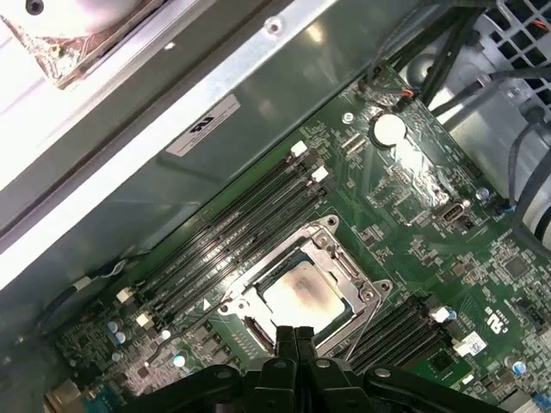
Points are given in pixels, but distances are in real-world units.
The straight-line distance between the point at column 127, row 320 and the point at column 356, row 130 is 20.5cm.
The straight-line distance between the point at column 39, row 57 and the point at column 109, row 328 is 21.0cm.
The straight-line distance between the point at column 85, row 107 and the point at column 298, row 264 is 20.4cm.
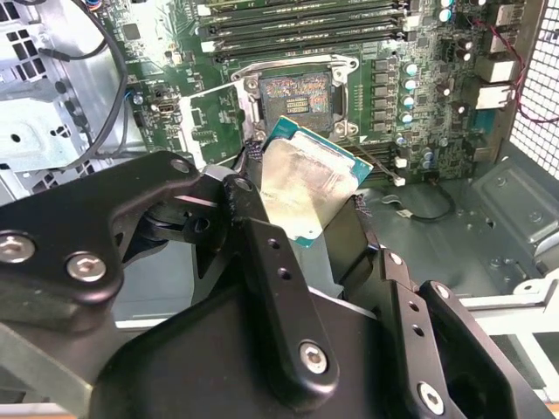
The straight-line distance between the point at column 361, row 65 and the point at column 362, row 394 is 26.1cm.
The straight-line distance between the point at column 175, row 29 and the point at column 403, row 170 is 22.3cm.
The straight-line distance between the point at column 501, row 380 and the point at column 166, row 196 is 9.6cm.
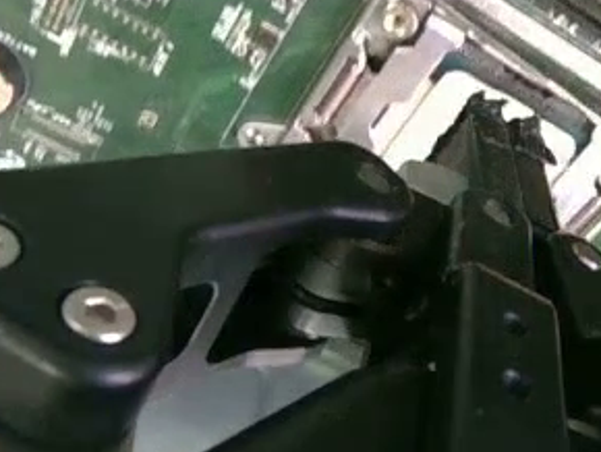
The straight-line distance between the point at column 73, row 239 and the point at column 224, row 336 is 2.9cm.
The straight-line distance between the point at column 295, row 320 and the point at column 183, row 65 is 11.5cm.
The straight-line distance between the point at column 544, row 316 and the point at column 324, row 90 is 11.7cm.
